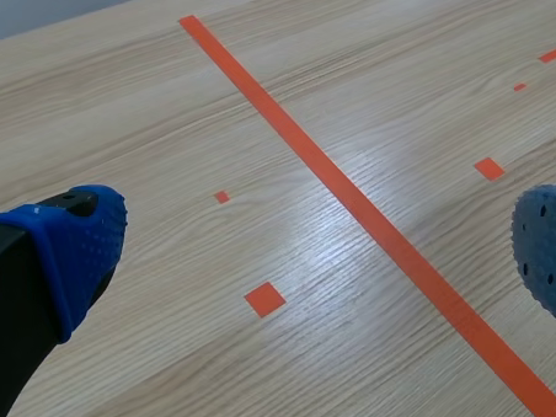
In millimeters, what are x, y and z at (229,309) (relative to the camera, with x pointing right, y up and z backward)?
(-30, -63, -307)

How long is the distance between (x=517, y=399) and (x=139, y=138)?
0.314m

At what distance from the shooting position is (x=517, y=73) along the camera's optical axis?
0.430 m

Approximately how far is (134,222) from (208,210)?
5.2cm

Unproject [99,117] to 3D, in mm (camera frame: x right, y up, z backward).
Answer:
(-147, 75, -394)

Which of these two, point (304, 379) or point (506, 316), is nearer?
point (304, 379)

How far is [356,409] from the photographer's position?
0.275m

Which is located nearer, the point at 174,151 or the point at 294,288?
the point at 294,288

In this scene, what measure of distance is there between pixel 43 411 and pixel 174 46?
0.316 meters

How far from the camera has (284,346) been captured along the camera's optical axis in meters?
0.294

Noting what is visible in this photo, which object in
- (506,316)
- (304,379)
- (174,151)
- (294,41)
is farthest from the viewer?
(294,41)

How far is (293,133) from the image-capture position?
38.7 cm

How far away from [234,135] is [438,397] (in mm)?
234

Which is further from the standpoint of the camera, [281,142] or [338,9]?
[338,9]

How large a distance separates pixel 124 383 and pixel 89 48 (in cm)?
30.7

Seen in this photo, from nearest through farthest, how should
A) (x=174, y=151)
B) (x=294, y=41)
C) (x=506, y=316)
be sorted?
(x=506, y=316) < (x=174, y=151) < (x=294, y=41)

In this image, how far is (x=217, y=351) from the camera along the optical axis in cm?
29.2

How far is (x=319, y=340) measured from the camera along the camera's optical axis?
0.297 metres

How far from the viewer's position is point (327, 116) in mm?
397

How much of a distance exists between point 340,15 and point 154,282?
1.050 ft

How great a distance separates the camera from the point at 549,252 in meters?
0.097

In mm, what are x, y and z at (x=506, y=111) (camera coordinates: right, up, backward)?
(193, 83, -403)

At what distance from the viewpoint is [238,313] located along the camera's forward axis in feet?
1.001
